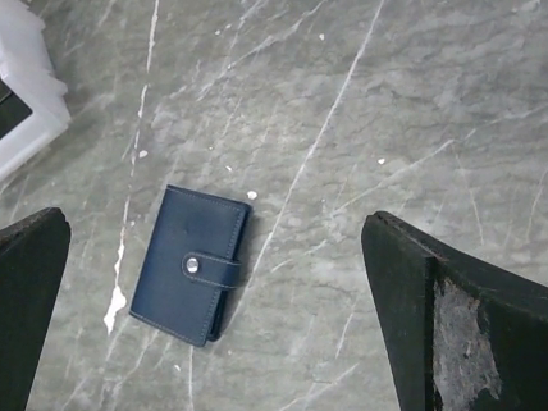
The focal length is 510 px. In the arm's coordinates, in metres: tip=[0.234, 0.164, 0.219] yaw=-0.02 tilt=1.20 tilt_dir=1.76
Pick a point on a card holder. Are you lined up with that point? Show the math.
Card holder: pixel (191, 269)
Spot straight below the gripper: (382, 259)
Error right in the picture ≈ -0.131 m
Error up in the picture ≈ -0.005 m
Picture right, in the arm's axes = (cos(yaw), sin(yaw)) = (cos(-0.02), sin(-0.02)) = (1.000, -0.020)
Picture up, in the arm's axes = (-sin(yaw), cos(yaw)) = (0.020, 1.000)
Move = error right · picture right + error up · picture up = -0.131 · (1.000, -0.020) + (-0.005) · (0.020, 1.000) = (-0.131, -0.002) m
New position = tip + move = (0.234, 0.164) + (-0.131, -0.002) = (0.103, 0.162) m
Distance to move = √((-0.131)² + (-0.002)²) = 0.131 m
Lined up (within 0.02 m)? 0.131 ≥ 0.02, so no
